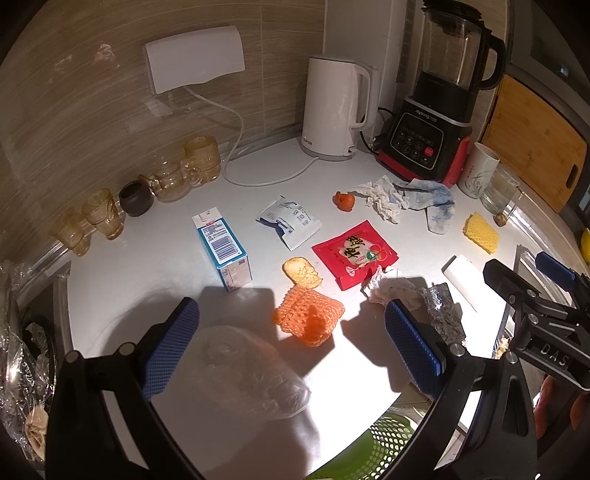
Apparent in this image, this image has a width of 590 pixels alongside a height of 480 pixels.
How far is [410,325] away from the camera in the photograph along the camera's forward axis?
0.270 ft

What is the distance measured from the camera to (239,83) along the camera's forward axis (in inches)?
16.42

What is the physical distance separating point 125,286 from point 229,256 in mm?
213

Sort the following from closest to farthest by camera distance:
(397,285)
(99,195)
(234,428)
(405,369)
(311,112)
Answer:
1. (234,428)
2. (405,369)
3. (397,285)
4. (99,195)
5. (311,112)

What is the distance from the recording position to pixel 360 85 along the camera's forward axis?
14.97 inches

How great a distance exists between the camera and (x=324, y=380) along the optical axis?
232 millimetres

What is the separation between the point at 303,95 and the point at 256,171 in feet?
0.941

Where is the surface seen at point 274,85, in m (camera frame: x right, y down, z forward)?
(-0.042, -0.392, 0.476)

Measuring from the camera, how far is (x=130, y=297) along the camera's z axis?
0.950ft

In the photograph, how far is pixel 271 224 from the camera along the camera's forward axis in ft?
1.285

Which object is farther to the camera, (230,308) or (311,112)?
(311,112)

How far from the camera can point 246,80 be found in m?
0.421

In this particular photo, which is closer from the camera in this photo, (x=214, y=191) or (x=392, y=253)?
(x=392, y=253)

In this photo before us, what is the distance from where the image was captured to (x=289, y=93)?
521 millimetres

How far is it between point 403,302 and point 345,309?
0.282 ft

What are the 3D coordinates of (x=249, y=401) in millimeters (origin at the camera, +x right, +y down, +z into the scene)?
(-48, 187, 213)

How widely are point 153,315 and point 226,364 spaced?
0.134 metres

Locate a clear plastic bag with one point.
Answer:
(251, 373)

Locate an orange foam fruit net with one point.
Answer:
[308, 318]
